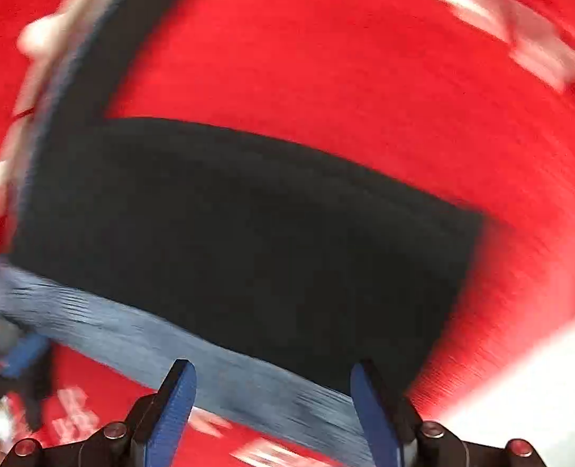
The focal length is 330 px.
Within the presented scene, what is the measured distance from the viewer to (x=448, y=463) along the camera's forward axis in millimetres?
52

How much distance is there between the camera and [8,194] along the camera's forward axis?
302 millimetres

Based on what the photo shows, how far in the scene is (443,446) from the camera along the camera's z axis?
58mm

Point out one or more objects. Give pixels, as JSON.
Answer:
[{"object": "pants", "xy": [253, 241]}]

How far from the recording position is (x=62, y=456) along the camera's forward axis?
53 mm

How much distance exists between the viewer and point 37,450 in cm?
4.9

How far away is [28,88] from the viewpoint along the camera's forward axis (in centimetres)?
22.7

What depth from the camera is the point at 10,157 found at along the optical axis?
0.265 metres

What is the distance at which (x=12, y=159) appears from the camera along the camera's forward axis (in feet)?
0.886
